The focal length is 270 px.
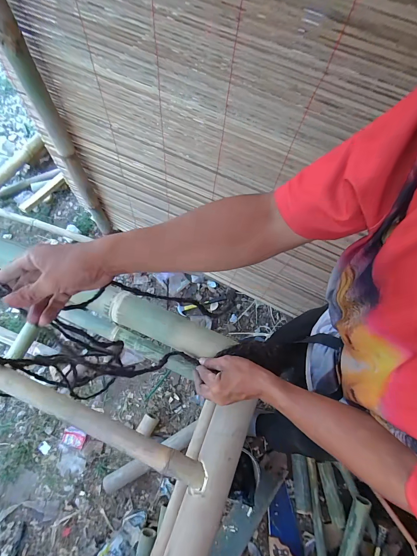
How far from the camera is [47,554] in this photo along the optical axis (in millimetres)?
968

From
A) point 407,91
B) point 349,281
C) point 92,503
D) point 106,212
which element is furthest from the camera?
point 106,212

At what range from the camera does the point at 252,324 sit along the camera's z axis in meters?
1.43

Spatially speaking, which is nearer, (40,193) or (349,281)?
(349,281)

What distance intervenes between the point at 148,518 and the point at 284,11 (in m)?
1.60

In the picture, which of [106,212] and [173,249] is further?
[106,212]

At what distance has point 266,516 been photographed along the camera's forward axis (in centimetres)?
104.5

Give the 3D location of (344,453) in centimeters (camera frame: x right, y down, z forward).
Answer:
(17.2, 22.4, 32.6)

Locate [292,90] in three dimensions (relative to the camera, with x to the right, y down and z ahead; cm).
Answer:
(17.2, -38.4, 61.2)

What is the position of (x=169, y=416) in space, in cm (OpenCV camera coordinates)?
(-18.8, 66.5, 121.1)

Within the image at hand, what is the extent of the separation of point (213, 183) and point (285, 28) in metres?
0.44

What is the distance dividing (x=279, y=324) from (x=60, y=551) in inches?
54.84

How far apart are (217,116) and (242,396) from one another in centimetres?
67.4

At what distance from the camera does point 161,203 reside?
3.747 feet

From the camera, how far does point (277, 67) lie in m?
0.58

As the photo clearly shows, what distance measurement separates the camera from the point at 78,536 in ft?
3.27

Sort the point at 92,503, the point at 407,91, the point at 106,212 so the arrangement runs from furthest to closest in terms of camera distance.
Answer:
the point at 106,212
the point at 92,503
the point at 407,91

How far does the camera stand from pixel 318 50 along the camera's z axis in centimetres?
54.2

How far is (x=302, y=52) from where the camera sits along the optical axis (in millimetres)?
552

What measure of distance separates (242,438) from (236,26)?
770 mm

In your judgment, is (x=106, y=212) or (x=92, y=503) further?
(x=106, y=212)

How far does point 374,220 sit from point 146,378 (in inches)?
48.60

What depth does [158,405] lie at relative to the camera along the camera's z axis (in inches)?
48.53
